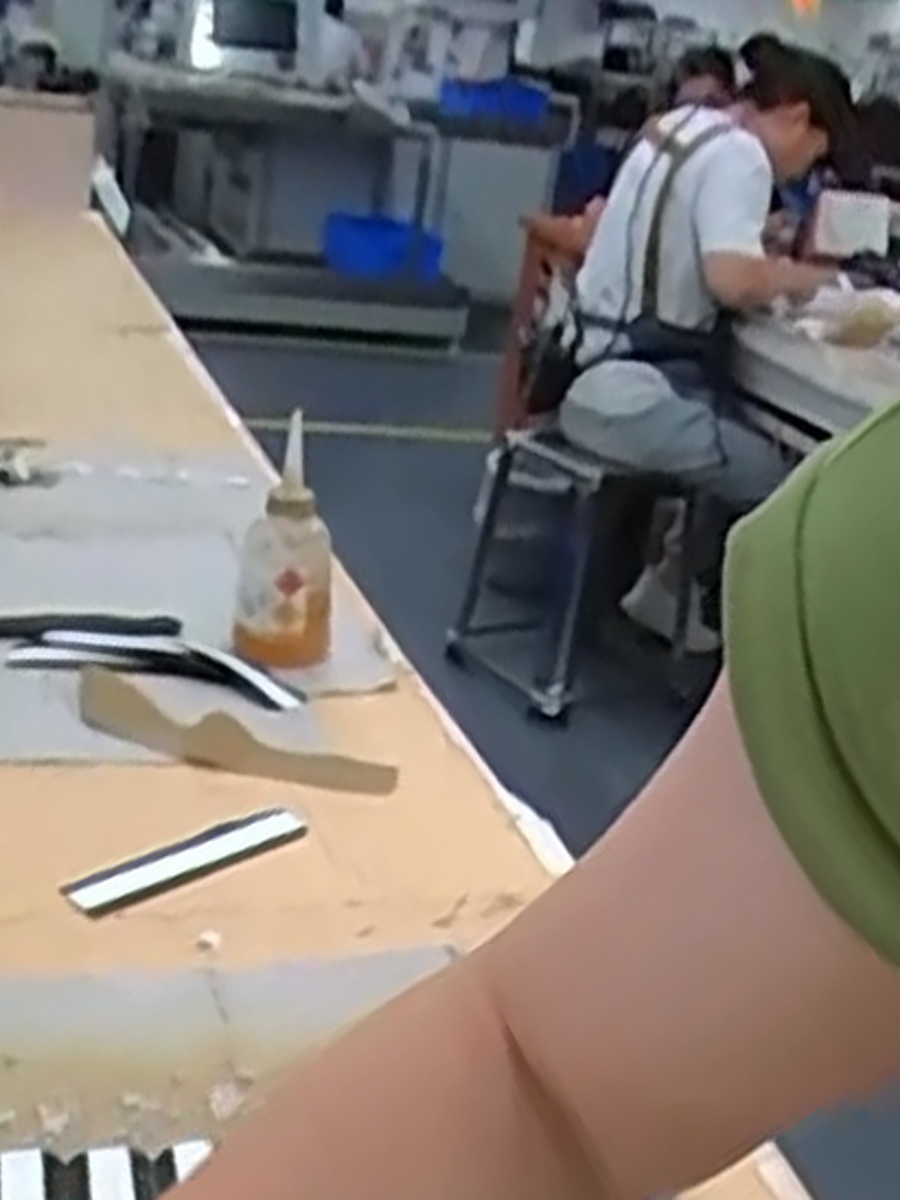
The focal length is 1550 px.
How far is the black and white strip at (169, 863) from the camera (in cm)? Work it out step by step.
Edges: (71, 905), (299, 816)
Physical size ≈ 12.3 cm
Size in the image = sqrt((299 - 71)^2 + (905 - 816)^2) = 245 px
Depth = focal length * physical size / size in the image = 1550 * 12.3 / 245 = 77.8 cm
